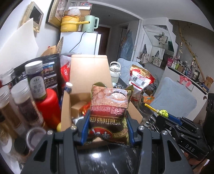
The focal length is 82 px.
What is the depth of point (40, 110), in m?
0.195
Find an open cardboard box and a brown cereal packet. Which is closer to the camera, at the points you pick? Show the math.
Open cardboard box: pixel (67, 102), depth ≈ 30.2 cm
Brown cereal packet: pixel (109, 107), depth ≈ 8.8 cm
Depths: 8.8 < 30.2
Answer: brown cereal packet
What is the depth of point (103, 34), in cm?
320.4
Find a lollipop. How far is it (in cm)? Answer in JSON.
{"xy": [162, 113], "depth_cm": 13.6}
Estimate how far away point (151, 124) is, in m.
0.388
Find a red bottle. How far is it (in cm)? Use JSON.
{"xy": [49, 107], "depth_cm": 22.0}
